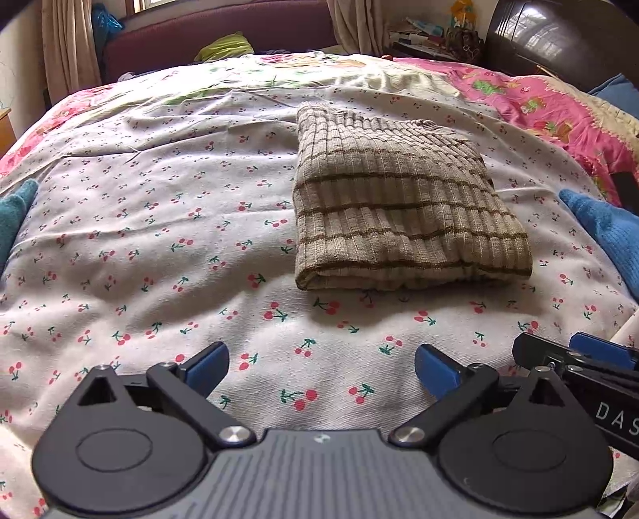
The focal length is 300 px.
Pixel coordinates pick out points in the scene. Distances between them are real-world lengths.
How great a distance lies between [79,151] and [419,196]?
50.2 cm

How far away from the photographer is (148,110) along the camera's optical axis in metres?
0.45

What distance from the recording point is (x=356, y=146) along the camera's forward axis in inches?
9.27

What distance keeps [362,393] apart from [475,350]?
2.96 inches

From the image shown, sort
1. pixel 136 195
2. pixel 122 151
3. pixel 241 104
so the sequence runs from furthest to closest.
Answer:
pixel 241 104, pixel 122 151, pixel 136 195

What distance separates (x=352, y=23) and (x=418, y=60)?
2.986 feet

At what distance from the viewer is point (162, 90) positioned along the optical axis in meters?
0.62

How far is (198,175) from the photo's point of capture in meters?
0.30

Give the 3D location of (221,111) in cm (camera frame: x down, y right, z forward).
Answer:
(-28.7, -17.2, 43.5)

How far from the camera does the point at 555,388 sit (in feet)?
0.22

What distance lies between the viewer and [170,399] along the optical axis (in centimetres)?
7.3

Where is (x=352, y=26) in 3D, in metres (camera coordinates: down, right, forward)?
(-1.583, 0.193, 1.367)

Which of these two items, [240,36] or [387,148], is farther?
[240,36]

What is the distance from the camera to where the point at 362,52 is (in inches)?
56.61

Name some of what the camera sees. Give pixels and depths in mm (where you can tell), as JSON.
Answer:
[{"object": "cherry-print bed sheet", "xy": [159, 239], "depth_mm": 229}, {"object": "teal garment", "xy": [12, 211]}]

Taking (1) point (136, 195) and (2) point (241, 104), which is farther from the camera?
(2) point (241, 104)

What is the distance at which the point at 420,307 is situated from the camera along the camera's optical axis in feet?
0.64

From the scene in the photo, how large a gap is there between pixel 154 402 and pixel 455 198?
0.23m
